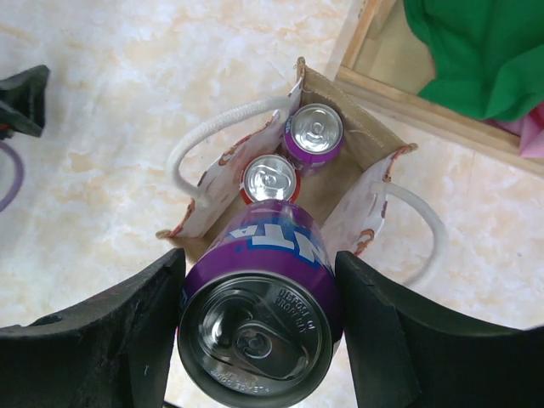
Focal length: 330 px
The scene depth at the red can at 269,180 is 33.8 cm.
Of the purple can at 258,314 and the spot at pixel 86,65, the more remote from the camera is the spot at pixel 86,65.
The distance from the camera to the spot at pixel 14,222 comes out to 44.6 cm.
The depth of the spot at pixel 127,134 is 45.7 cm.
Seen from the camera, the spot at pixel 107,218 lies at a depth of 44.8 cm.
